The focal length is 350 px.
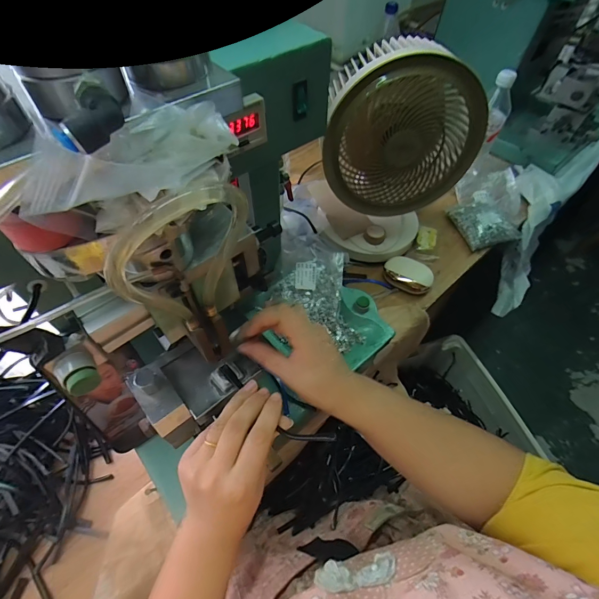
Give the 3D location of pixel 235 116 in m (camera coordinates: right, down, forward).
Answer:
(-0.047, -0.135, 0.254)

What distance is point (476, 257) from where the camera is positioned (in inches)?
26.50

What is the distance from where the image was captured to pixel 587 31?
0.704 meters

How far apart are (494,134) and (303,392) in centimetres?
71.4

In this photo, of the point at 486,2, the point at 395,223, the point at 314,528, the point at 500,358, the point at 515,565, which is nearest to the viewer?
the point at 515,565

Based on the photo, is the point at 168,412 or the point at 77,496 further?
the point at 77,496

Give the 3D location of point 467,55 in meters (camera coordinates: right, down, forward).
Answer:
(0.400, -0.582, 0.825)

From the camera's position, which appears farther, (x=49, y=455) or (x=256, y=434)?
(x=49, y=455)

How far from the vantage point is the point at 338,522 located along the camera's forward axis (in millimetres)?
474

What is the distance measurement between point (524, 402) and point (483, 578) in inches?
51.58

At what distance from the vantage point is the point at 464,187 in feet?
2.533

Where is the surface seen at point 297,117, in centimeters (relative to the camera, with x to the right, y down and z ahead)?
(-0.2, -15.7, 29.9)

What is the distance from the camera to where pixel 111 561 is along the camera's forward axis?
0.386 meters

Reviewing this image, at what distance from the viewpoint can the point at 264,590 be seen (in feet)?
1.234

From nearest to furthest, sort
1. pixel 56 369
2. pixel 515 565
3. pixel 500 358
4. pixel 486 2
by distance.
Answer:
pixel 56 369 < pixel 515 565 < pixel 486 2 < pixel 500 358

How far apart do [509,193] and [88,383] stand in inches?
32.63

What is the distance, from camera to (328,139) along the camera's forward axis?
469 mm

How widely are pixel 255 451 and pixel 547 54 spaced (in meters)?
1.061

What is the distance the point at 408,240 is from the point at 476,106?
0.814ft

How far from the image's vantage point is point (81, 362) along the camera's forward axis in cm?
22.5

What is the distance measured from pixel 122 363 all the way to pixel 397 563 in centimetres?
32.6

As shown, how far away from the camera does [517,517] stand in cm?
28.7

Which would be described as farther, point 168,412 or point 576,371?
point 576,371
